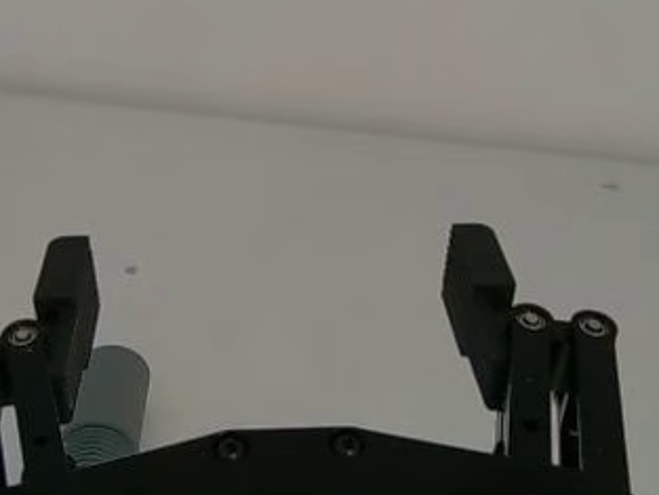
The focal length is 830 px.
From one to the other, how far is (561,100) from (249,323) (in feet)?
0.777

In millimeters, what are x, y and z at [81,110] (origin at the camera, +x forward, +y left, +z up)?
(475, 147, 81)

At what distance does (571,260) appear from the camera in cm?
41.1

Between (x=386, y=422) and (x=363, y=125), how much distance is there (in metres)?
0.223

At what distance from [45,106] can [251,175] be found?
0.141 metres

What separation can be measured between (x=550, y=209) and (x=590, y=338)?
0.299 metres

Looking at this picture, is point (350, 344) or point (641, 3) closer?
point (350, 344)

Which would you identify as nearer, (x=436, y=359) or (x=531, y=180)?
(x=436, y=359)

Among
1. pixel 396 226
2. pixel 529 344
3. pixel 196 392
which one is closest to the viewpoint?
pixel 529 344

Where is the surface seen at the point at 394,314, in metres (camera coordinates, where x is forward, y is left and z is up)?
(0.370, -0.027, -0.028)

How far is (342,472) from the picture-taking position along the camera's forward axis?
0.116 meters

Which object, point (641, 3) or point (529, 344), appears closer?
point (529, 344)

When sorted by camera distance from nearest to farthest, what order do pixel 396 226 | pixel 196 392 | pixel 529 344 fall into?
1. pixel 529 344
2. pixel 196 392
3. pixel 396 226

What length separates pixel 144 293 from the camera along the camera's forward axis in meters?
0.362

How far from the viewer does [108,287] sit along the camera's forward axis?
0.363 meters

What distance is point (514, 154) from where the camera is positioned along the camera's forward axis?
0.479 metres

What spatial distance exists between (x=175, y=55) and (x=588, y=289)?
0.260 m

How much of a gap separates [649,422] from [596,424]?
0.710 ft

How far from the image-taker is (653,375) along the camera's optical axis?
0.357 m

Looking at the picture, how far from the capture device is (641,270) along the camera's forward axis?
41.0 centimetres

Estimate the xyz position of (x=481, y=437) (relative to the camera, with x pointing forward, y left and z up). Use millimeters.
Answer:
(323, -55, -69)

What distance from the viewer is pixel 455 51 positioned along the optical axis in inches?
18.32

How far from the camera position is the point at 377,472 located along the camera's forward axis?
0.116 m
